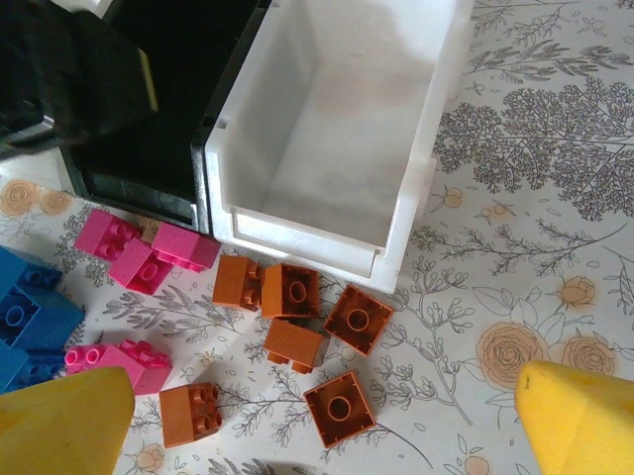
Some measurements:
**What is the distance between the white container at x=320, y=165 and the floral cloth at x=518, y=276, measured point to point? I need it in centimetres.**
15.4 cm

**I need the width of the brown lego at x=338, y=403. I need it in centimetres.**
3.1 cm

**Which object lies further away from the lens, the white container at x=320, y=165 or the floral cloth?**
the white container

